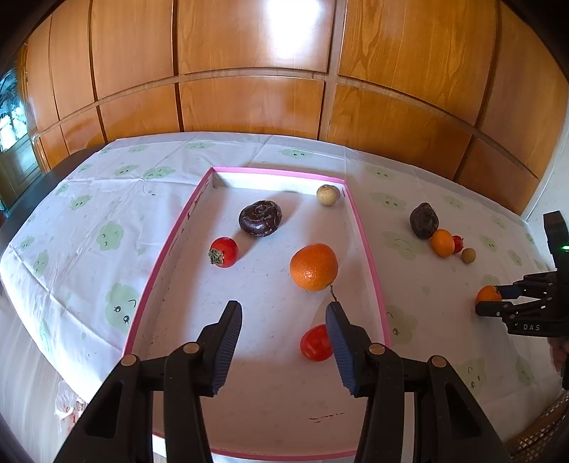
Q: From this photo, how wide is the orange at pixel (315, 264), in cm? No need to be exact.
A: approx. 4 cm
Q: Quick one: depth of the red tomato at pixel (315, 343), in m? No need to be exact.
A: approx. 0.14 m
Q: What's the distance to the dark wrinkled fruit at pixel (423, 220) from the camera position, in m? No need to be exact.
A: approx. 0.25 m
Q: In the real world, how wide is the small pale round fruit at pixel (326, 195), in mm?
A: approx. 29 mm
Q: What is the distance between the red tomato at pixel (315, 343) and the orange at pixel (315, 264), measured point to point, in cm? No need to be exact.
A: approx. 6 cm
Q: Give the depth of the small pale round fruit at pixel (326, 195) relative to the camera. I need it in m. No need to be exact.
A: approx. 0.27 m
